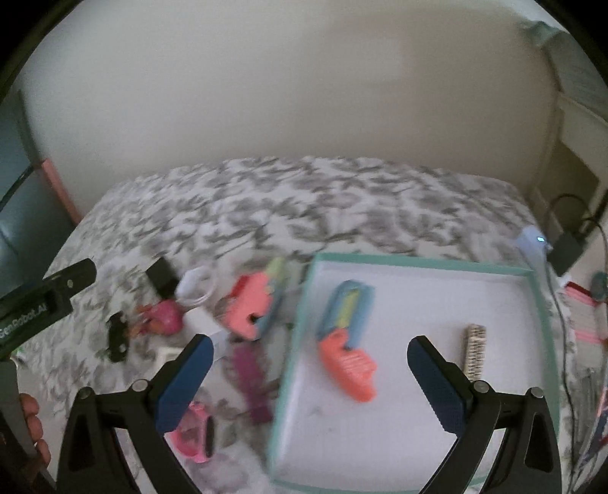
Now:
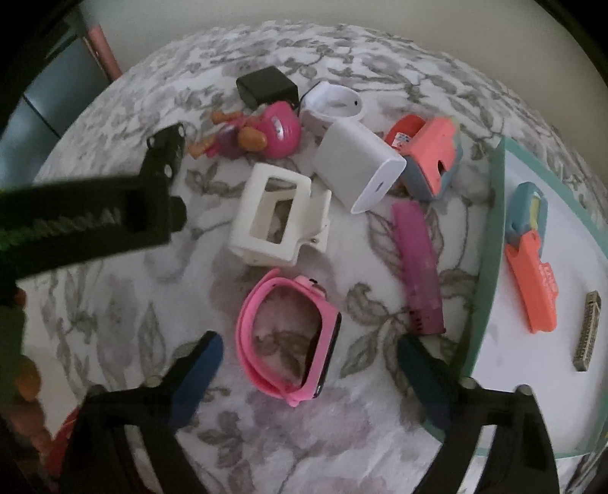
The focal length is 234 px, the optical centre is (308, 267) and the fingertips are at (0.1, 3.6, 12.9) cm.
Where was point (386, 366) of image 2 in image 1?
[245, 440]
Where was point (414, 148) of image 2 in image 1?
[233, 312]
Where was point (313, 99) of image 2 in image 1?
[181, 290]
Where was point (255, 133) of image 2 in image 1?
[156, 324]
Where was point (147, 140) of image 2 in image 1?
[106, 321]
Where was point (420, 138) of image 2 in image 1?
[235, 305]
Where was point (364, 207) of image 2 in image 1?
[218, 356]
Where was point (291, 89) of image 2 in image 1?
[173, 280]
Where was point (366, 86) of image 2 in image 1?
[225, 247]
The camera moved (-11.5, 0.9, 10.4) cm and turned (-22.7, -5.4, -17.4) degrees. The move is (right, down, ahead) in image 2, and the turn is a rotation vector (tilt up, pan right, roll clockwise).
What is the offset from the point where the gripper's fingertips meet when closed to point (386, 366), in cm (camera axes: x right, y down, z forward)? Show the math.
In image 1: (245, 440)
Lens distortion: too large to triangulate
Estimated depth ~ 11.2 cm
Right of the camera ~ 4.1 cm
Down from the camera ~ 5.2 cm
Offset = (right, down, depth) - fingertips = (4.1, 5.2, 11.2) - (0.1, 3.6, 12.9) = (4.0, 1.6, -1.7) cm
Would closing now pinch that exact spot? maybe
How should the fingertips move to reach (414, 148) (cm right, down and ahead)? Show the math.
In image 1: (233, 312)
Lens distortion: too large to triangulate
Estimated depth ~ 11.2 cm
Right of the camera ~ 6.1 cm
Down from the camera ~ -6.8 cm
Offset = (right, down, depth) - fingertips = (6.1, -6.8, 11.2) - (0.1, 3.6, 12.9) = (6.0, -10.4, -1.7) cm
Would closing now pinch that exact spot? no
